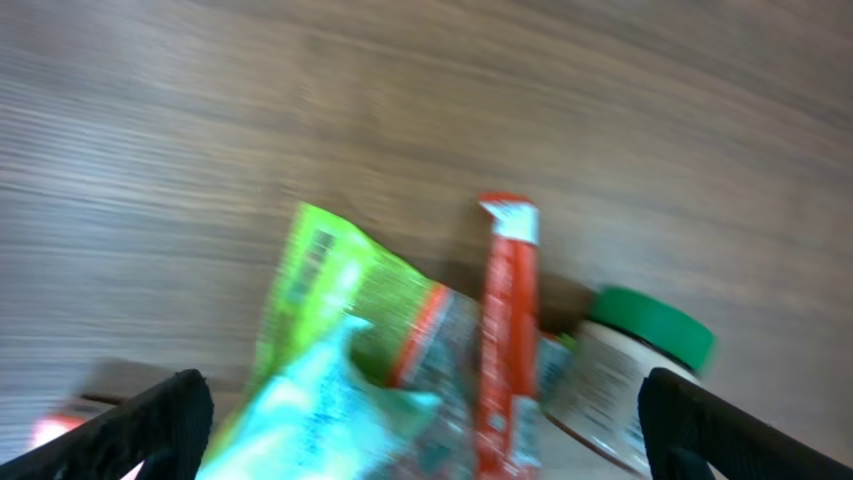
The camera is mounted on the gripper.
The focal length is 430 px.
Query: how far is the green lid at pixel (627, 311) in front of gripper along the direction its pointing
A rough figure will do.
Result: 12 centimetres
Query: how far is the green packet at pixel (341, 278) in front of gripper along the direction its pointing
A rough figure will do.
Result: 11 centimetres
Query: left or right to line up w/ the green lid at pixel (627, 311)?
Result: right
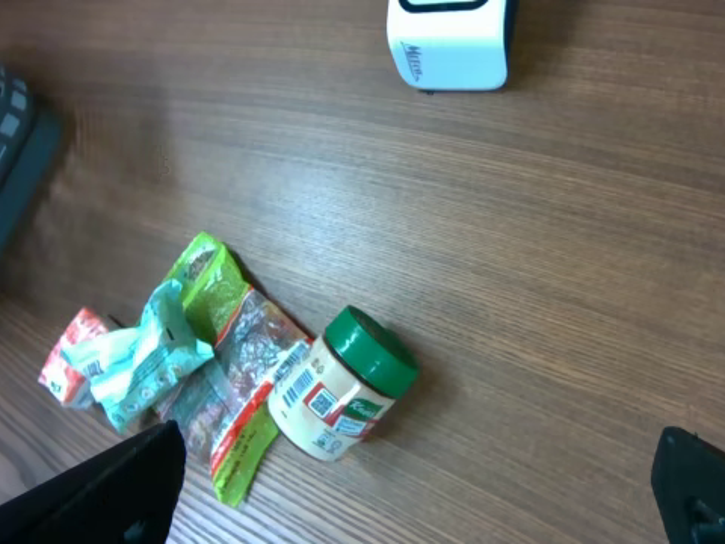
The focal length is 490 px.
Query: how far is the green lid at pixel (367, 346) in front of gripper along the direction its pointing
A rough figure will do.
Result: 18 centimetres
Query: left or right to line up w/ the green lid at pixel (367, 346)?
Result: left
